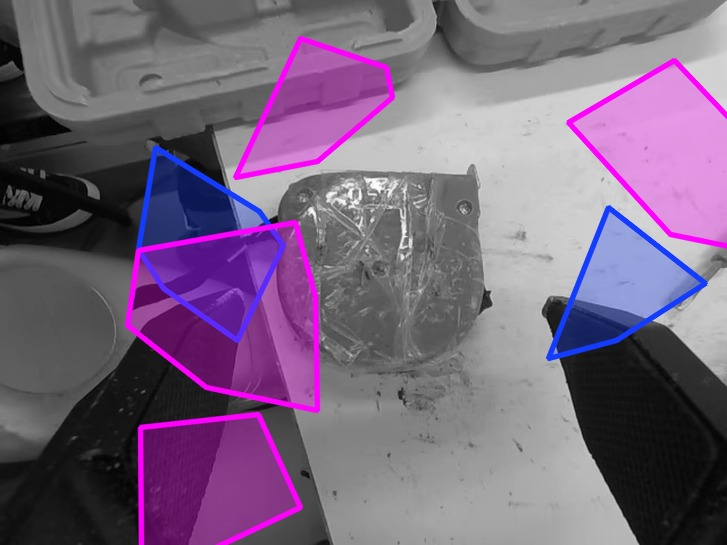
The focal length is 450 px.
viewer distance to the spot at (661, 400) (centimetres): 6
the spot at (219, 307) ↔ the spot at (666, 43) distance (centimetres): 19
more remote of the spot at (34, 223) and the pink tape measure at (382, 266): spot at (34, 223)
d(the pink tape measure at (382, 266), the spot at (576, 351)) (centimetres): 5
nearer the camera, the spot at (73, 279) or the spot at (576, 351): spot at (576, 351)
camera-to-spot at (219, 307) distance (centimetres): 9
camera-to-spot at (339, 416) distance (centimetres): 12
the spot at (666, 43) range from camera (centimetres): 17
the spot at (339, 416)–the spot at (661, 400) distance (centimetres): 8
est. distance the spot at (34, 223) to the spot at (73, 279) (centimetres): 87
